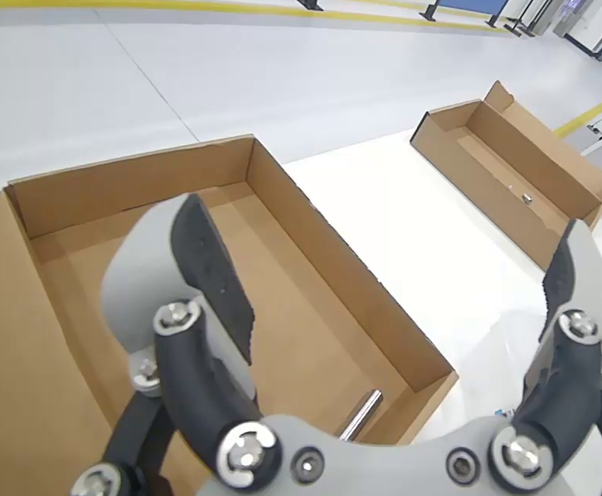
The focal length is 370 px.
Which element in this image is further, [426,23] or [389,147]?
[426,23]

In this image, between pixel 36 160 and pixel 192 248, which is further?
pixel 36 160

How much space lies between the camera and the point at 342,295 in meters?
0.39

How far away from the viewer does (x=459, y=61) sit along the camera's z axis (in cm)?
269.7

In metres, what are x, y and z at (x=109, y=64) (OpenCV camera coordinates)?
(-0.735, -0.704, 1.488)

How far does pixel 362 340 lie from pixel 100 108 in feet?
4.40

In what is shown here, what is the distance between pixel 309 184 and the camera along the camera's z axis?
49.5 centimetres

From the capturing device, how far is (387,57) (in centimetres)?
232.0

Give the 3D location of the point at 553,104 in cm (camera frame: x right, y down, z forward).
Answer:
(224.0, -128.1, 282.8)

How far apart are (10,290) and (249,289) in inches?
6.99

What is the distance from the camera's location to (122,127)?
51.85 inches

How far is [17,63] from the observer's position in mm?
1362

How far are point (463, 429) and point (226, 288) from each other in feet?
0.23

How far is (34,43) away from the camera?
4.752ft

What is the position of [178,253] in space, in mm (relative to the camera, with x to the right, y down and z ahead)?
(-30, 1, 99)

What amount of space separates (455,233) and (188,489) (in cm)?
42.7

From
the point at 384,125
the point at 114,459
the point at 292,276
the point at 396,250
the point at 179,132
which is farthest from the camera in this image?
the point at 384,125

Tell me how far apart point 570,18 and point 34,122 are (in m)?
6.28

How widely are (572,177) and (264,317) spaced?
0.61 meters

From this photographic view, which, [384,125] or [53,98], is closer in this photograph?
[53,98]

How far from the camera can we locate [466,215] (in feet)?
1.81

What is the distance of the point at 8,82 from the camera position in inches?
51.33

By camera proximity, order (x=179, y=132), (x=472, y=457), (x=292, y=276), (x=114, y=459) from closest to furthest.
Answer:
1. (x=472, y=457)
2. (x=114, y=459)
3. (x=292, y=276)
4. (x=179, y=132)
